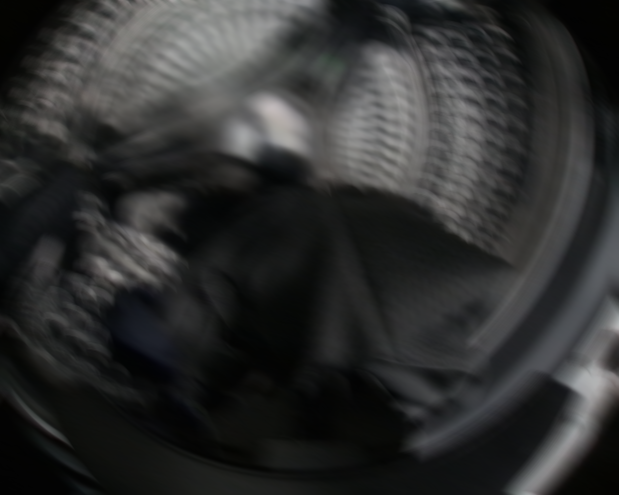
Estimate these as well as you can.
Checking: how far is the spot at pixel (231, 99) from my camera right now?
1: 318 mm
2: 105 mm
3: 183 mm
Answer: 2
